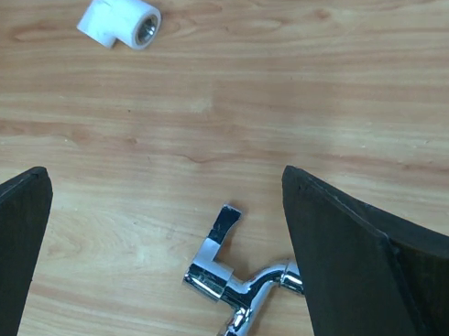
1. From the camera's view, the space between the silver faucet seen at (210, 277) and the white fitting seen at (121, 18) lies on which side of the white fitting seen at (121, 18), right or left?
right
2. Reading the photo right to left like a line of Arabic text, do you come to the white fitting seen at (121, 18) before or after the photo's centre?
after
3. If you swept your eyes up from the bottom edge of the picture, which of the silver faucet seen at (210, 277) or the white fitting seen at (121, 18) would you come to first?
the silver faucet
